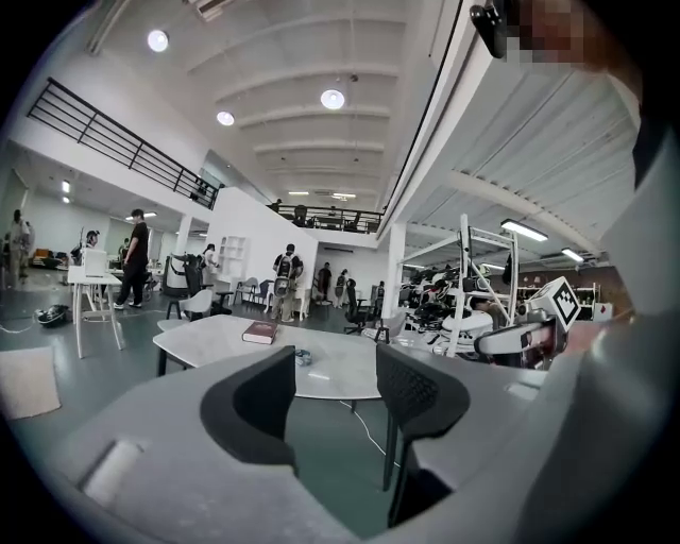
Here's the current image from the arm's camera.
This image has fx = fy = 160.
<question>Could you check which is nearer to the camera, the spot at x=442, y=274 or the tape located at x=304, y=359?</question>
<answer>The tape located at x=304, y=359 is in front.</answer>
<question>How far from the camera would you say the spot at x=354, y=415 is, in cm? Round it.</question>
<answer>It's 109cm away.</answer>
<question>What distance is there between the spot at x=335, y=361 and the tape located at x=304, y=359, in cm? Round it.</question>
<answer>The distance is about 17cm.</answer>
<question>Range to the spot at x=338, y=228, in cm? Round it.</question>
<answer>That's 603cm.</answer>
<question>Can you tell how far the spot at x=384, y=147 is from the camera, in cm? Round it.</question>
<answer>About 534cm.</answer>
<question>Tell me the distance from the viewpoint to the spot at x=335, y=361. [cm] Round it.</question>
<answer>Maybe 72cm.</answer>
